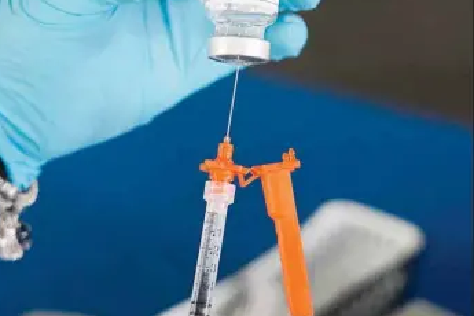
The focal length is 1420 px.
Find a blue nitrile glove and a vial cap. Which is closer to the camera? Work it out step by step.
Blue nitrile glove: pixel (114, 25), depth ≈ 55.0 cm
Vial cap: pixel (239, 50), depth ≈ 44.6 cm
Depths: 44.6 < 55.0
Answer: vial cap
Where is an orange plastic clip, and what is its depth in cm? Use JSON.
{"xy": [278, 215], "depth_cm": 44.0}
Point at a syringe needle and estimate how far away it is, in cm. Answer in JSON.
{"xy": [232, 103], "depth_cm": 49.6}
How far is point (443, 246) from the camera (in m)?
0.668
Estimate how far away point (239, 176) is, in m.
0.442
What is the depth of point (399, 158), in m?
0.712
